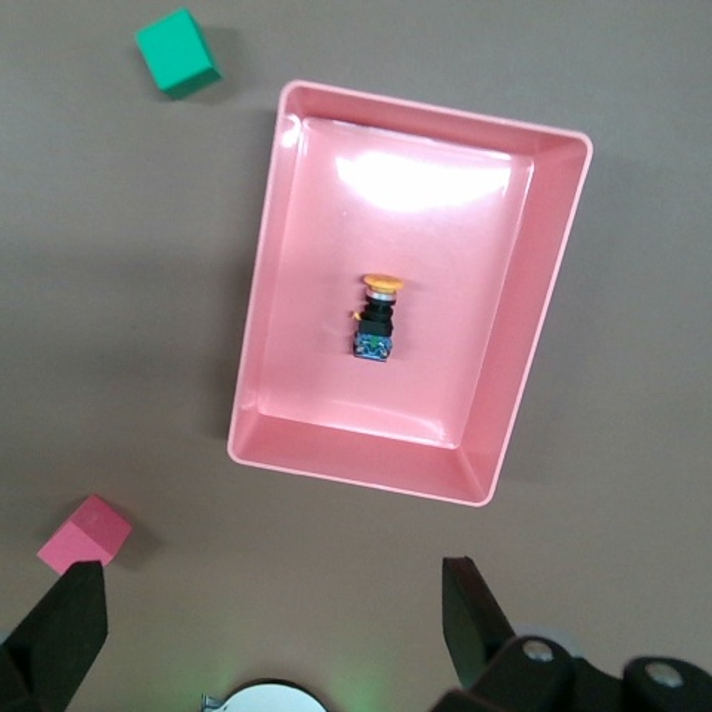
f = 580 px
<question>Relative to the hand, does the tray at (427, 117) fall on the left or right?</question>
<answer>right</answer>
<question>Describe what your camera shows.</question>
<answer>A pink rectangular bin with a small toy figure inside sits on a grey surface, with a green block and a pink block nearby, and black gripper fingers and part of a white round object at the bottom edge.</answer>
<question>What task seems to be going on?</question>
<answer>Possibly sorting small objects into a bin</answer>
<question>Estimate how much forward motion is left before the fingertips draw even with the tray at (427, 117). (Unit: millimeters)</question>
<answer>317</answer>
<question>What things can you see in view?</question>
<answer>Pink bin, small toy figure, green block, pink block, partly visible white round object, black gripper fingers</answer>
